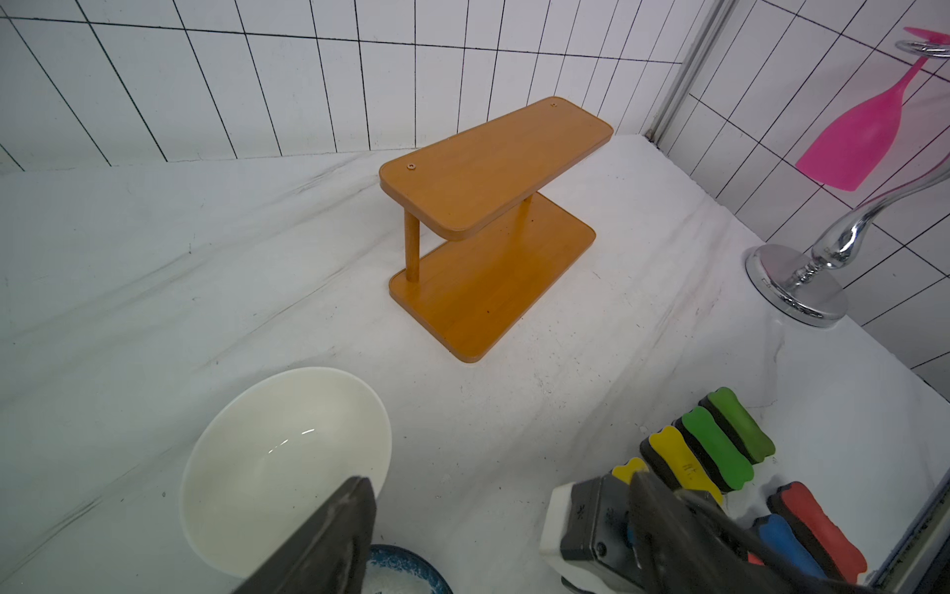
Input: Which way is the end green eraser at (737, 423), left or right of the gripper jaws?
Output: The end green eraser at (737, 423) lies to the gripper's right.
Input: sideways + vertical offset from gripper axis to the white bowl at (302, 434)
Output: The sideways and vertical offset from the gripper's axis to the white bowl at (302, 434) is 156 mm left and 130 mm down.
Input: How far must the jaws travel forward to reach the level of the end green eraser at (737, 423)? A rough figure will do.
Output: The approach-axis offset between the TCP and the end green eraser at (737, 423) is 187 mm.
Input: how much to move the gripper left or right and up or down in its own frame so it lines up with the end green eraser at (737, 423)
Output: The in-plane displacement from the gripper axis to the end green eraser at (737, 423) amounts to 251 mm right and 173 mm down.
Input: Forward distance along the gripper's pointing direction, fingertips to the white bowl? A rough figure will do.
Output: Along the tool axis, the white bowl sits beyond the tool tip by 135 mm.
